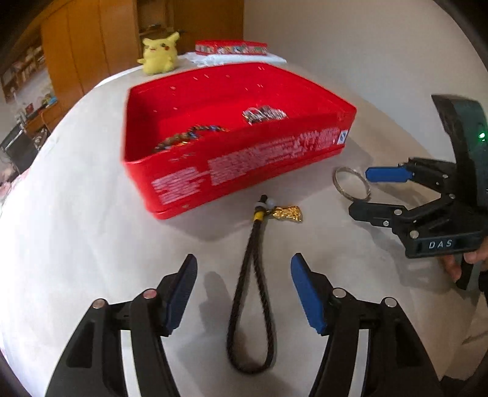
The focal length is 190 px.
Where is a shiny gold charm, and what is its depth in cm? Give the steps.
Location: (280, 213)
Opposite edges: (271, 210), (302, 214)
Span in pixels = √((302 − 271)² + (214 − 210)²) = 31 px
Physical span ≈ 2.7 cm
Distance = focal length × physical span ÷ span in pixels = 190 × 2.7 ÷ 31 = 16.5 cm
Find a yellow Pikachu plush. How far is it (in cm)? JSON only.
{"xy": [160, 58], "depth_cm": 42.5}
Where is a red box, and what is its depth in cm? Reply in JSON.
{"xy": [180, 178], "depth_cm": 13.1}
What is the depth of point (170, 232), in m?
0.148
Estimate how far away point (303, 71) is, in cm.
51.5
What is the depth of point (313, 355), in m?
0.093
